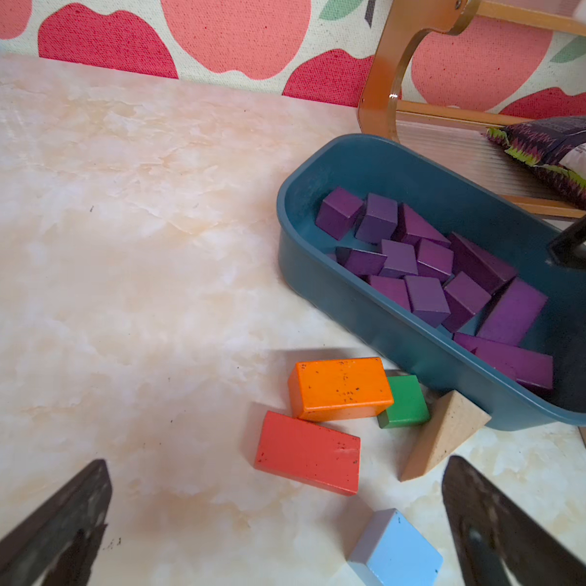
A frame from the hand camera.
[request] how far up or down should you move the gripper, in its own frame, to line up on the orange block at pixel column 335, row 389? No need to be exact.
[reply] The gripper's vertical error to the orange block at pixel column 335, row 389, expressed in its own frame, is 2 inches down.
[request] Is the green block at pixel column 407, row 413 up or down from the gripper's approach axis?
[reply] To aim directly at the green block at pixel column 407, row 413, the end effector must shift, in its own frame, down.
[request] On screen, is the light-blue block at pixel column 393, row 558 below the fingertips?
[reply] Yes.
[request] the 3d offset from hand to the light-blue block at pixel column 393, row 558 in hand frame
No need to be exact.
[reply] Right: 2 inches, then down: 4 inches, then forward: 1 inch.
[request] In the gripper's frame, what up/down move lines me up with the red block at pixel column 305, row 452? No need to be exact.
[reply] In the gripper's own frame, the vertical correction needed to align with the red block at pixel column 305, row 452 is 3 inches down.
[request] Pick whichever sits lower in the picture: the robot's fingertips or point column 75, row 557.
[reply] In the picture, point column 75, row 557 appears lower than the robot's fingertips.
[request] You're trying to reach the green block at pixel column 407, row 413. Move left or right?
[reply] Right.
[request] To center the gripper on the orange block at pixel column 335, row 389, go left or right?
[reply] Right.
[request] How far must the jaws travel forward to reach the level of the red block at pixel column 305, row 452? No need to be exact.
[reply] 3 inches.
